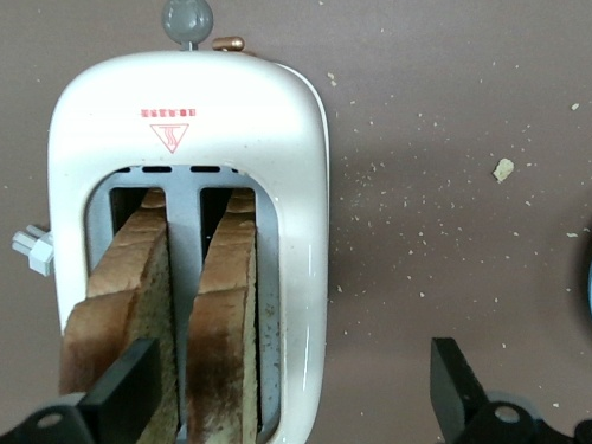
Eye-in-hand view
The arm's lateral step to align the jaws with the toaster seen at x=186, y=139 is five centimetres to the left.
In the camera picture, the jaws need to travel toward the toaster seen at x=186, y=139 by going up.
Along where the gripper points, the separation between its tips and the toaster seen at x=186, y=139 is four centimetres.
